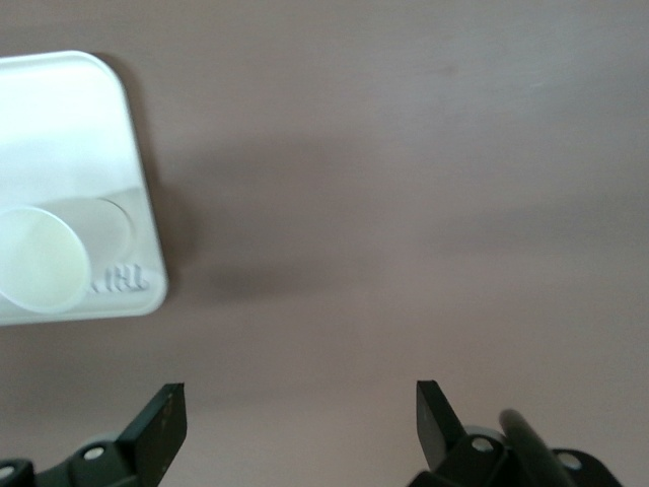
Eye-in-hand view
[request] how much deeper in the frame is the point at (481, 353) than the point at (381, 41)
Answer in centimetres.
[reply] 7.5
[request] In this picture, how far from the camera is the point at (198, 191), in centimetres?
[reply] 32.9
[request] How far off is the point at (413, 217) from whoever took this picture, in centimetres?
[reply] 33.0
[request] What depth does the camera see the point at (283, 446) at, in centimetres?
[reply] 40.6
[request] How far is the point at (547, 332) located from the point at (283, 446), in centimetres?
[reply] 28.3
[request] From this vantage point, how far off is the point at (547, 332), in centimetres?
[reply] 35.7
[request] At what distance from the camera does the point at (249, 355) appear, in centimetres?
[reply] 37.4
